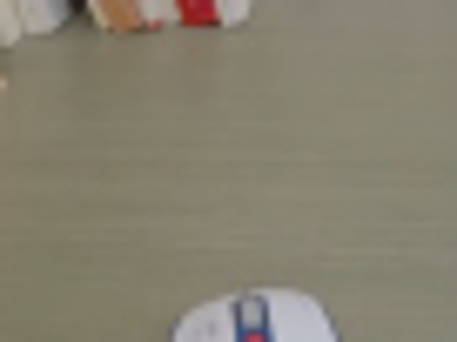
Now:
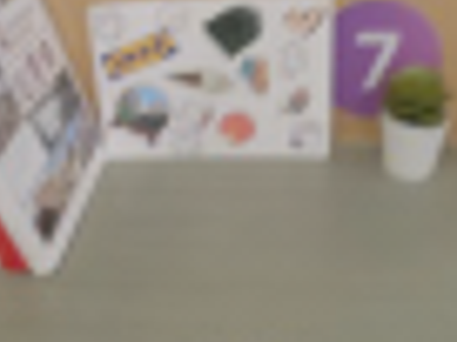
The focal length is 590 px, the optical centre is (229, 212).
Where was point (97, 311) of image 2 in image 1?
[298, 52]
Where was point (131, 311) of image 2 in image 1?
[333, 52]
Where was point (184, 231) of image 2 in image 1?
[364, 2]
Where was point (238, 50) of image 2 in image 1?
out of view
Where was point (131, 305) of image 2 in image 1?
[331, 48]
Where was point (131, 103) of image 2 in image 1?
out of view
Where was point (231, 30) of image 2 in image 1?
out of view
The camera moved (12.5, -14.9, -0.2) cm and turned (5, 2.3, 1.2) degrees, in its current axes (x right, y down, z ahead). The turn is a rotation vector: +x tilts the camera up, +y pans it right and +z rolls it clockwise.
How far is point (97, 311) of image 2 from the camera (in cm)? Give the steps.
Same point in image 1: (298, 52)
Lens distortion: too large to triangulate
Depth ≈ 41.2 cm
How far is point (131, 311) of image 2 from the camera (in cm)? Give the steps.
Same point in image 1: (333, 52)
Lens distortion: too large to triangulate
Depth ≈ 41.1 cm
